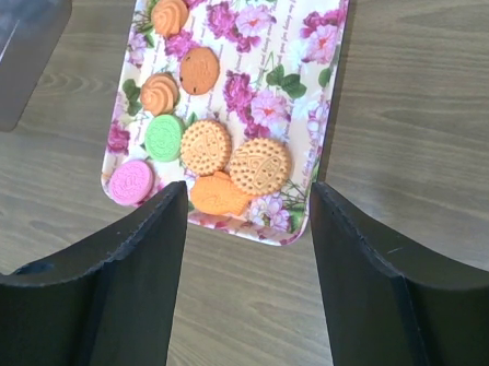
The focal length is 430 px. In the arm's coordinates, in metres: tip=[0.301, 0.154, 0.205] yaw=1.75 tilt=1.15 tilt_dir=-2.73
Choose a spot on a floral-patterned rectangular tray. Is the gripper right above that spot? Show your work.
Floral-patterned rectangular tray: pixel (272, 22)
Going straight down, the gripper lands at: (364, 214)
Offset right in the image ≈ -0.064 m
Offset up in the image ≈ 0.162 m
Image right, in the arm's axes = (cos(yaw), sin(yaw)) = (cos(1.75), sin(1.75)) = (-0.178, 0.984)
Image up, in the arm's axes = (-sin(yaw), cos(yaw)) = (-0.984, -0.178)
Move = offset right × image right + offset up × image up = -0.064 × (-0.178, 0.984) + 0.162 × (-0.984, -0.178) = (-0.148, -0.092) m
New position = tip + move = (0.301, 0.154) + (-0.148, -0.092) = (0.153, 0.062) m
Length of the move = √((-0.148)² + (-0.092)²) = 0.174 m
Lined up (within 0.02 m)? 0.174 ≥ 0.02, so no
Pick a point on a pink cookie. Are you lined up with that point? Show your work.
Pink cookie: pixel (131, 179)
Going straight down, the gripper lands at: (364, 214)
Offset right in the image ≈ -0.207 m
Offset up in the image ≈ 0.035 m
Image right, in the arm's axes = (cos(yaw), sin(yaw)) = (cos(1.75), sin(1.75)) = (-0.178, 0.984)
Image up, in the arm's axes = (-sin(yaw), cos(yaw)) = (-0.984, -0.178)
Move = offset right × image right + offset up × image up = -0.207 × (-0.178, 0.984) + 0.035 × (-0.984, -0.178) = (0.002, -0.210) m
New position = tip + move = (0.301, 0.154) + (0.002, -0.210) = (0.303, -0.056) m
Length of the move = √(0.002² + (-0.210)²) = 0.210 m
Lined up (within 0.02 m)? 0.210 ≥ 0.02, so no
